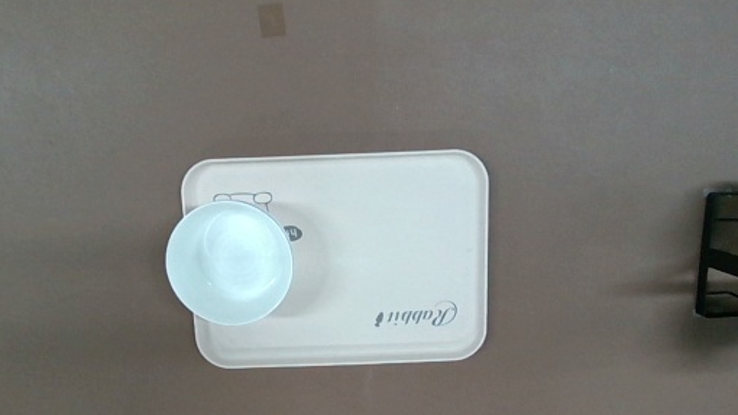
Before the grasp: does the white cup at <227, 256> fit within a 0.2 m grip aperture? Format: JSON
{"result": true}
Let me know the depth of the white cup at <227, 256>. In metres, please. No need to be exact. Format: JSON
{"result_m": 0.57}
